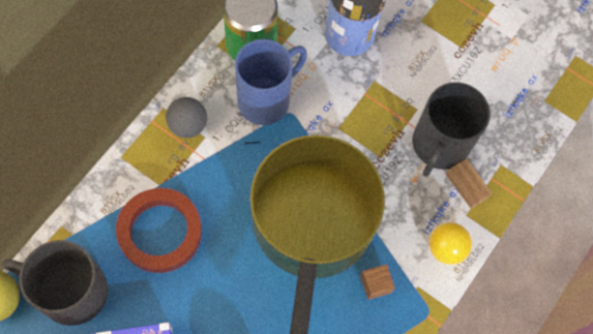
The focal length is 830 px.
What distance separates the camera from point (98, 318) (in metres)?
1.070

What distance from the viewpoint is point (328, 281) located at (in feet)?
3.607

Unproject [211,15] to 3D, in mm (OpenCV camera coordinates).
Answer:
(-198, -353, 1938)

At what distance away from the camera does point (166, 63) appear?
6.171ft

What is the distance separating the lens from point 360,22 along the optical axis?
3.688ft

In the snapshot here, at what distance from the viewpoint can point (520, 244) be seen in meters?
1.904

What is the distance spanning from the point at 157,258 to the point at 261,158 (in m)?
0.203

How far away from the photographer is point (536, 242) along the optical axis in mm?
1907

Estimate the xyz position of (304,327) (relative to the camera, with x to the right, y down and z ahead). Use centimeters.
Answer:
(0.9, 18.9, 96.8)

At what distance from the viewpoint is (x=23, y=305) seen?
1.072 meters

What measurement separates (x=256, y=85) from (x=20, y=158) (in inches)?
23.25

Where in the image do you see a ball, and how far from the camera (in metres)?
(186,117), 1.115 metres

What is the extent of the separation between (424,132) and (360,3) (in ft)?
0.620

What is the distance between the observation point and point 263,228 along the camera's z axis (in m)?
1.117

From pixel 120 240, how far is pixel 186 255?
8.8cm

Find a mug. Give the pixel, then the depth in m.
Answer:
[265, 73], 1.179 m
